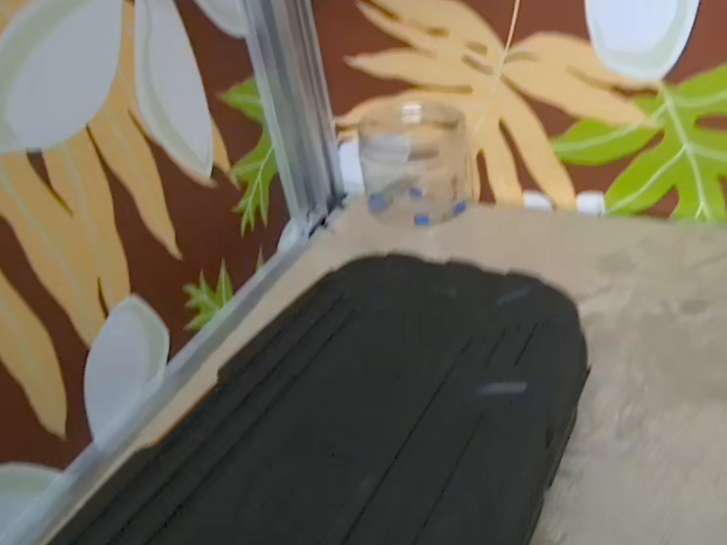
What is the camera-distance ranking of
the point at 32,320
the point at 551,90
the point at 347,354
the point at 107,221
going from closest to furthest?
the point at 347,354
the point at 32,320
the point at 107,221
the point at 551,90

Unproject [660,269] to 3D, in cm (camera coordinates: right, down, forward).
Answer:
(19.6, -0.1, 40.7)

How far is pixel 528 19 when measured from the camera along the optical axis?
1.526 feet

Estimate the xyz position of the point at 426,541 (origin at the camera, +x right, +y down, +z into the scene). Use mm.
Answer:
(21, 80, 213)

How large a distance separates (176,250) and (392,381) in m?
0.262

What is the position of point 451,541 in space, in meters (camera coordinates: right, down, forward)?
(0.029, 0.080, 0.212)

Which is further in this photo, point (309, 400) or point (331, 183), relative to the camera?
point (331, 183)

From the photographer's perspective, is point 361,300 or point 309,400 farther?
point 361,300

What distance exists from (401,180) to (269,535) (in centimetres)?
33.9

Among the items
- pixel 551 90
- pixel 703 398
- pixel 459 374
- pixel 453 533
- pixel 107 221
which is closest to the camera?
pixel 453 533

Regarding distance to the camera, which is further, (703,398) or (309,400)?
(703,398)

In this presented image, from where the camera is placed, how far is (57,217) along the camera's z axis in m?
0.411

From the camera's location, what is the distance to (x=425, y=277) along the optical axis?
32.6cm

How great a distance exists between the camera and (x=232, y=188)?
53.8 cm

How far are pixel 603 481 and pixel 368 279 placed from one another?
14.4 centimetres

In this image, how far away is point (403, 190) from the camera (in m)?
0.531

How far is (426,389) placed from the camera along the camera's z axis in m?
0.264

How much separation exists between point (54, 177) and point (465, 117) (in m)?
0.274

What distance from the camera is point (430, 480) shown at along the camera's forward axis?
0.754 ft

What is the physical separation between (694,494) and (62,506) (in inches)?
13.19

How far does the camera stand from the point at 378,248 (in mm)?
487

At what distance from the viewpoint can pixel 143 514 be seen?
0.245 metres

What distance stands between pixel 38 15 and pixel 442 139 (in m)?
0.260
